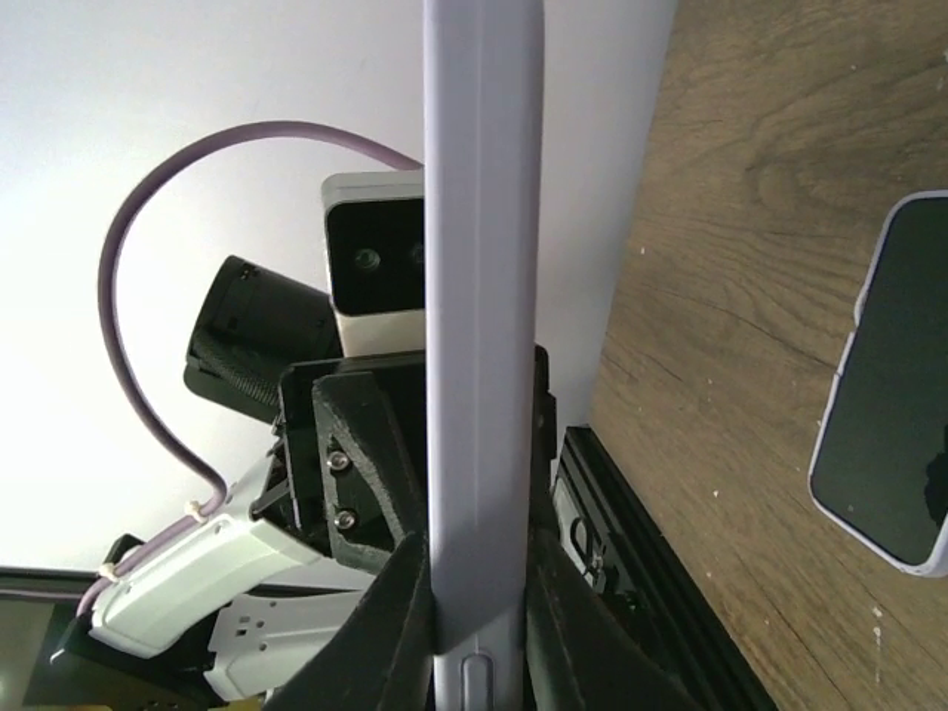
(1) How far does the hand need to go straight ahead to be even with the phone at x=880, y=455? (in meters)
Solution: Still 0.139 meters.
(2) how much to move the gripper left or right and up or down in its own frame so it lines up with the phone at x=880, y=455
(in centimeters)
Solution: It's 17.6 centimeters to the right and 7.4 centimeters down.
